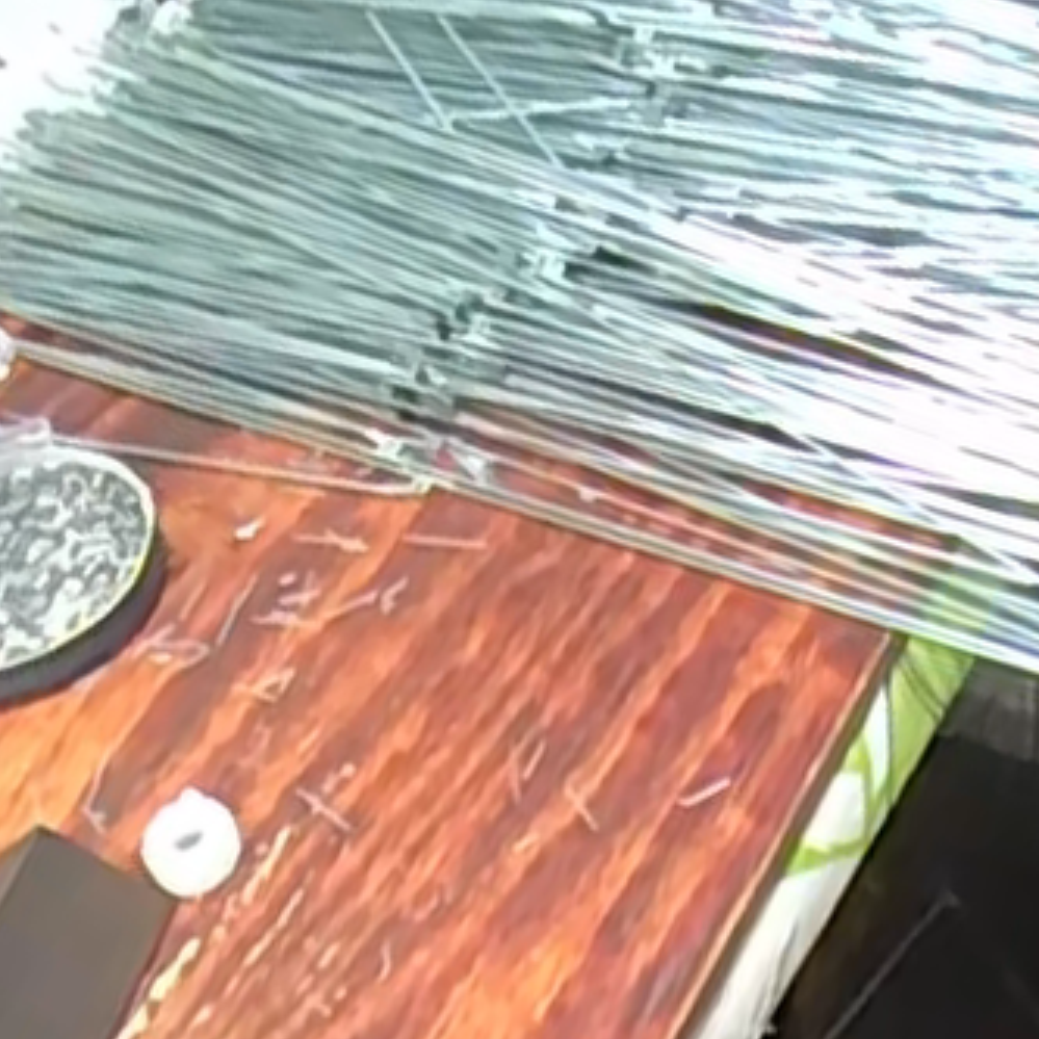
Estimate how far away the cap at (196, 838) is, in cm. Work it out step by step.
Edge pixels: (153, 883), (229, 808)
True span ≈ 2.6 cm
Apparent span = √((229 - 153)² + (883 - 808)²) = 107 px
Focal length ≈ 1820 px
Depth = focal length · true span / apparent span = 1820 · 2.6 / 107 = 44.2 cm
